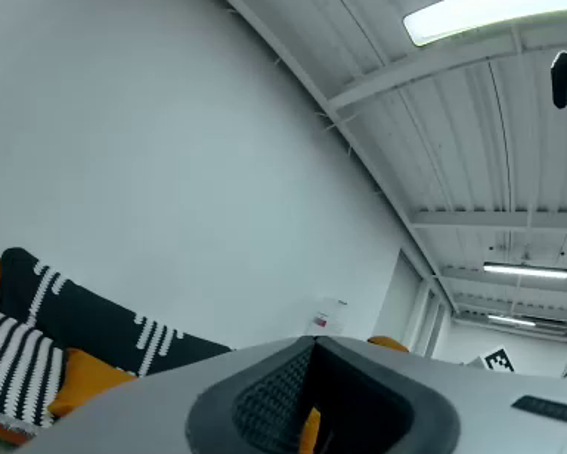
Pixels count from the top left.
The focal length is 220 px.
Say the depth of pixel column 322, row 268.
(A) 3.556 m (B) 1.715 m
B
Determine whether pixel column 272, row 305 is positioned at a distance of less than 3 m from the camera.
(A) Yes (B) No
A
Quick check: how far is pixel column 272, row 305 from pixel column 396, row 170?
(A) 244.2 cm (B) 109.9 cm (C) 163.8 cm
C
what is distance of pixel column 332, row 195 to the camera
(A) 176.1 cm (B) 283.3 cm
A
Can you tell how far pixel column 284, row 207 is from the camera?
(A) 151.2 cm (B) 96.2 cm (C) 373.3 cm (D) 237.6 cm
A
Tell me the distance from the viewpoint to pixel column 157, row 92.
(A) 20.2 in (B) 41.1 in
B
